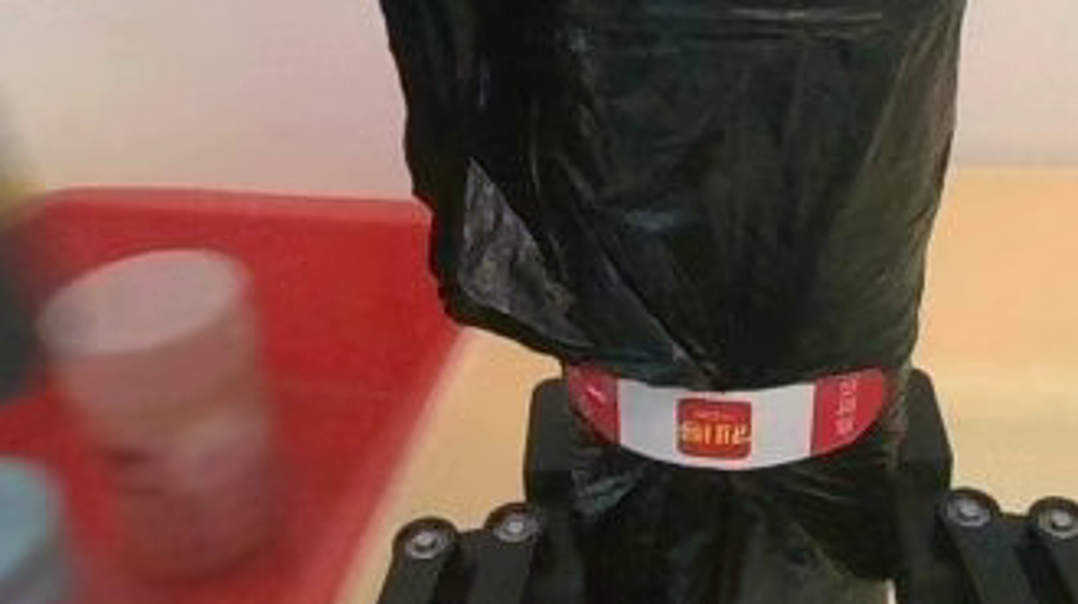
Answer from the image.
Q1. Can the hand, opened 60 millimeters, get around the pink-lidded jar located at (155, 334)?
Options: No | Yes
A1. Yes

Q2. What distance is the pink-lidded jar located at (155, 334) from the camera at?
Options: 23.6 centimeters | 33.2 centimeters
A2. 33.2 centimeters

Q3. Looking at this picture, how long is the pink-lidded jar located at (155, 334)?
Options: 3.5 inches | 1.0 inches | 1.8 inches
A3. 3.5 inches

